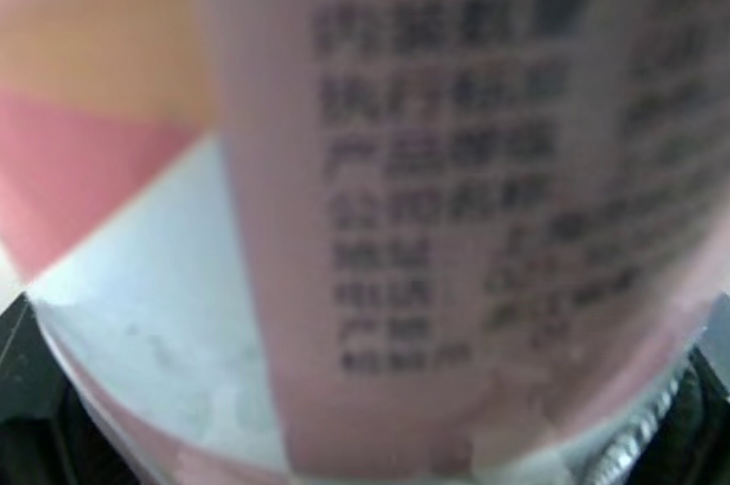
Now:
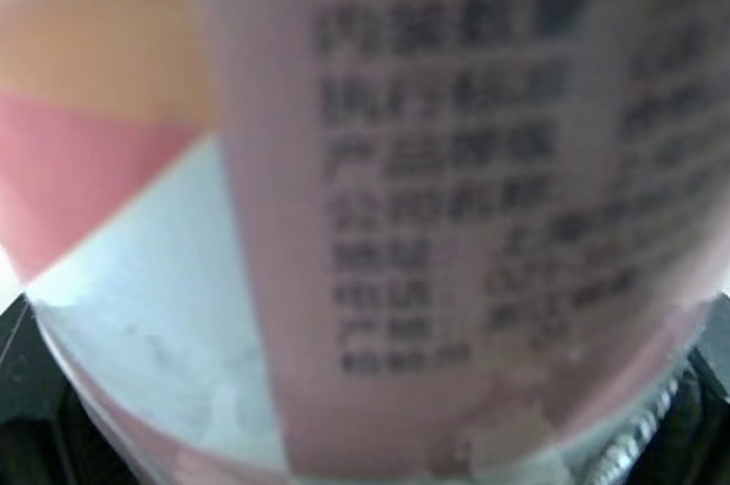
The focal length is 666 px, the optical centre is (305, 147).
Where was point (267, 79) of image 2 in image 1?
[272, 79]
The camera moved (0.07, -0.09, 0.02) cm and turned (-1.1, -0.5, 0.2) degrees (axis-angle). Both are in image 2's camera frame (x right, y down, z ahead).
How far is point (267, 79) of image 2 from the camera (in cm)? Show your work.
Match in image 1: (272, 79)
Lens distortion: small
With the camera's turn undone = (272, 79) rotated by (1.1, 0.5, -0.2) degrees = (277, 66)
Parallax in y = 66 − 79 = -13 px
Pixels from centre = 66 − 147 = -81 px
Depth = (focal length × move down − pixels from centre × move ahead) / parallax = (666 × (-0.09) − (-81) × 0.02) / (-13) = (-59.94 − (-1.62)) / (-13) = -58.32 / (-13) = 4.5 cm
